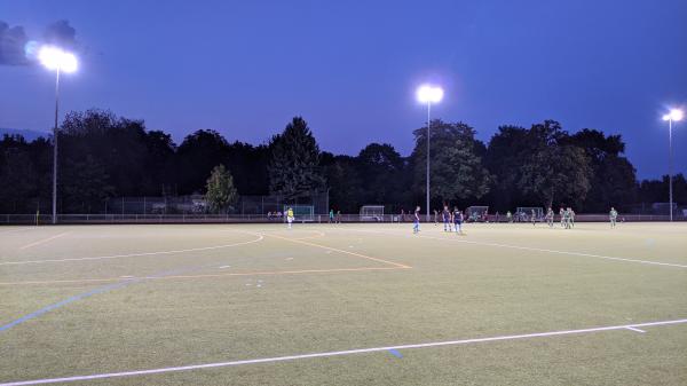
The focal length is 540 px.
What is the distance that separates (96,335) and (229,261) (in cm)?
875

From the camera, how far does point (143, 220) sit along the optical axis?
55.1m

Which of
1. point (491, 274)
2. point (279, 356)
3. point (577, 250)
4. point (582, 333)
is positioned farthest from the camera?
point (577, 250)

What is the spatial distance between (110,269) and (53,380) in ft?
29.5

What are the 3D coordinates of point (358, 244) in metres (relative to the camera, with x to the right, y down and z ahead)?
(0.67, 2.23, 23.36)

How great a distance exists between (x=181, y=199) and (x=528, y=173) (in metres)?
47.5

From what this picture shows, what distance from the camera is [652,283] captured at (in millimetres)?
11414

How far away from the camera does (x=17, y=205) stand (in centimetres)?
5453

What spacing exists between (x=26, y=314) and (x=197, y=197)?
180 ft

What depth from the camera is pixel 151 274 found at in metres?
12.5

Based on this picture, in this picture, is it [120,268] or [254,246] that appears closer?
[120,268]

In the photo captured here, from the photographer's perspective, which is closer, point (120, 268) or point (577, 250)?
point (120, 268)

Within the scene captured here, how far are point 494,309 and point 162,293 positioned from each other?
5.78 meters

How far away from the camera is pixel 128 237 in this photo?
27828 mm

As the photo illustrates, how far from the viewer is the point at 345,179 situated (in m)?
76.9

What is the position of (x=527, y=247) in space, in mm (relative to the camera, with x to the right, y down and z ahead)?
(7367, 2203, 21594)

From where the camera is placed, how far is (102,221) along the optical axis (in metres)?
53.2

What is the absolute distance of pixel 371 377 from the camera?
5105mm

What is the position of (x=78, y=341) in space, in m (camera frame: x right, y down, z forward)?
(-3.11, 1.75, 6.32)

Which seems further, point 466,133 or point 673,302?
point 466,133

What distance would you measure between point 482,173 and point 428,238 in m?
47.0

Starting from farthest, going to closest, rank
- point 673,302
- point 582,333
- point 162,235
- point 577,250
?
point 162,235
point 577,250
point 673,302
point 582,333

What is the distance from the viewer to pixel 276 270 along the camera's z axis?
43.6 feet
